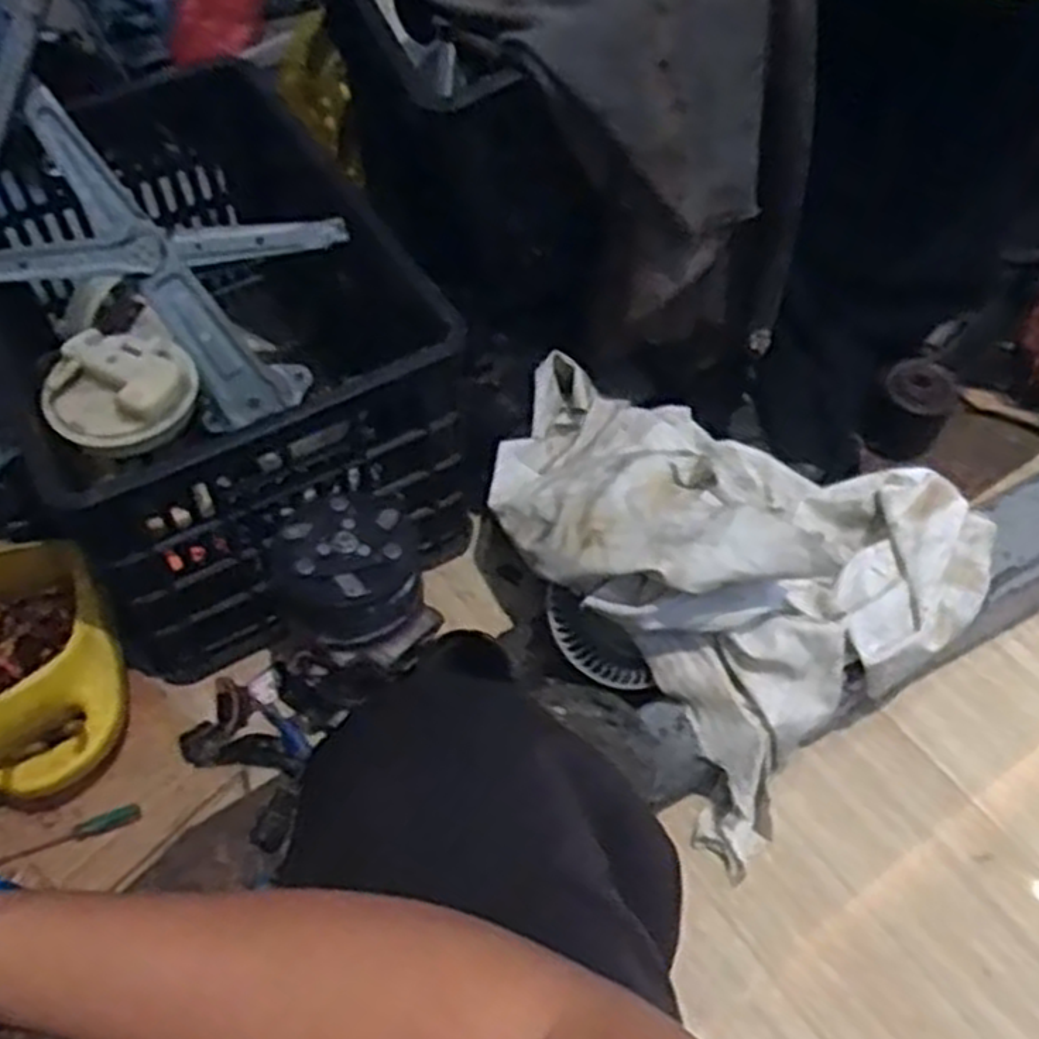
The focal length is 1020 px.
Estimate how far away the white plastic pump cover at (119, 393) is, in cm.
81.4
